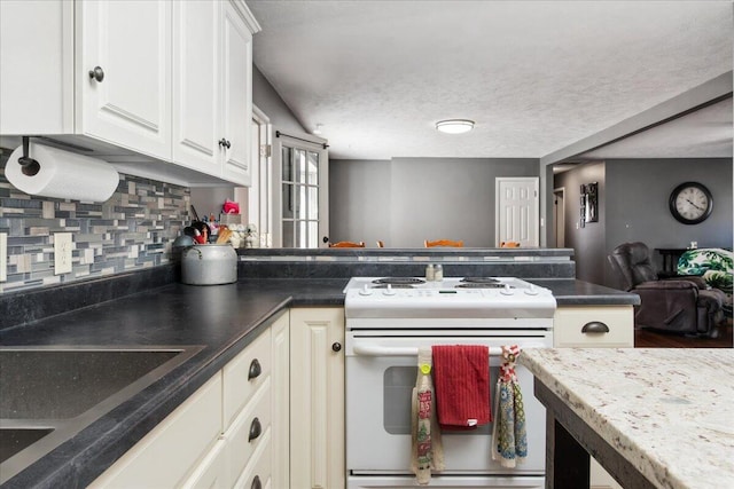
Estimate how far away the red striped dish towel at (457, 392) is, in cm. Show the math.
Edge pixels: (461, 344), (461, 429)
Real span ~ 30.8 cm
Apparent span = 429 - 344 = 85 px
Focal length ~ 450 px
Distance from the camera = focal length * real span / apparent span = 450 * 30.8 / 85 = 163.1 cm
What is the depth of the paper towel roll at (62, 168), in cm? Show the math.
Edge pixels: (6, 162), (116, 189)
Real span ~ 27.2 cm
Apparent span = sqrt((116 - 6)**2 + (189 - 162)**2) = 113 px
Distance from the camera = focal length * real span / apparent span = 450 * 27.2 / 113 = 108.3 cm
